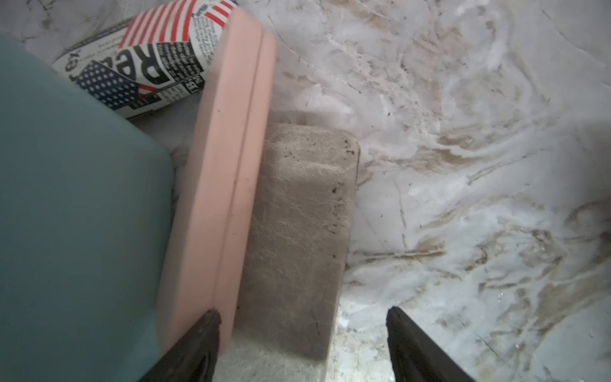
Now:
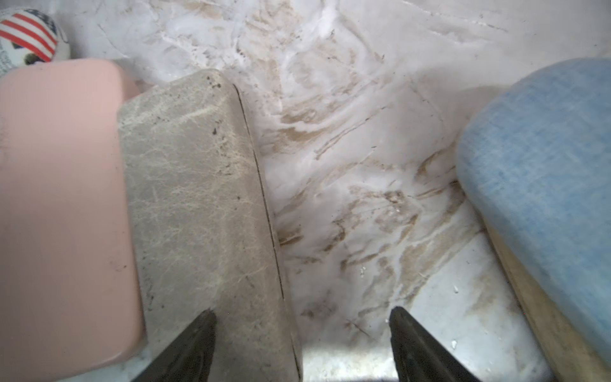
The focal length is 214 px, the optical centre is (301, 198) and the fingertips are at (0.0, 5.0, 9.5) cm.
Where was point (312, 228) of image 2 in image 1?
[455, 247]
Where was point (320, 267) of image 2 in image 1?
[459, 284]
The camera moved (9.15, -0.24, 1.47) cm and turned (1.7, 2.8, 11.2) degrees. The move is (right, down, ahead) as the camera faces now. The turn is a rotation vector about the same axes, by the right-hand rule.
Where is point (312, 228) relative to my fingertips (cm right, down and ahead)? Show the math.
Same point in image 1: (455, 247)
Lens distortion: small
Without the rotation = (455, 247) rotated by (-1.7, -2.8, -11.2) degrees = (447, 223)
Disparity in x = 447 − 312 = 135 px
Pixels from centre = 447 − 301 = 146 px
Depth = (focal length × move right − pixels from centre × move ahead) ÷ disparity = (214 × 9.15 − 146 × 1.47) ÷ 135 = (1958.1 − 214.62) ÷ 135 = 1743.48 ÷ 135 = 12.9 cm
Right of the camera = (x − centre x) × depth ÷ focal length = (312 − 301) × 12.9 ÷ 214 = 0.7 cm
Down from the camera = (y − centre y) × depth ÷ focal length = (228 − 198) × 12.9 ÷ 214 = 1.8 cm
Offset = (right, down, depth) − fingertips = (0.7, 1.8, 12.9) − (0.0, 5.0, 9.5) = (0.7, -3.2, 3.4) cm
Between the fingers? no
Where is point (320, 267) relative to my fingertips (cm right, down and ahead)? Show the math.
Same point in image 1: (459, 284)
Lens distortion: small
Without the rotation = (459, 284) rotated by (-1.7, -2.8, -11.2) degrees = (459, 258)
Disparity in x = 459 − 320 = 139 px
Pixels from centre = 459 − 301 = 158 px
Depth = (focal length × move right − pixels from centre × move ahead) ÷ disparity = (214 × 9.15 − 158 × 1.47) ÷ 139 = (1958.1 − 232.26) ÷ 139 = 1725.84 ÷ 139 = 12.4 cm
Right of the camera ≈ 1.1 cm
Down from the camera ≈ 3.7 cm
Offset = (right, down, depth) − fingertips = (1.1, 3.7, 12.4) − (0.0, 5.0, 9.5) = (1.1, -1.3, 2.9) cm
Between the fingers? no
